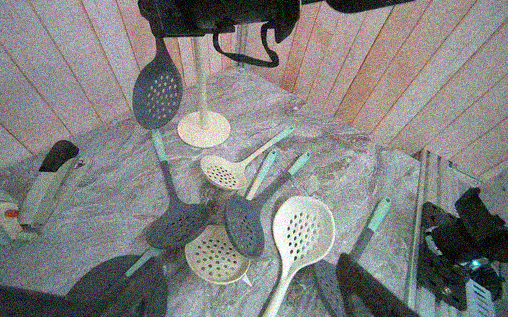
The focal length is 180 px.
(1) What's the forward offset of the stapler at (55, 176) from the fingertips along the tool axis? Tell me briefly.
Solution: Approx. 19.8 cm.
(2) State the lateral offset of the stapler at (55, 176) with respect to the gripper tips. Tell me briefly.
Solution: It comes to 33.1 cm to the left.
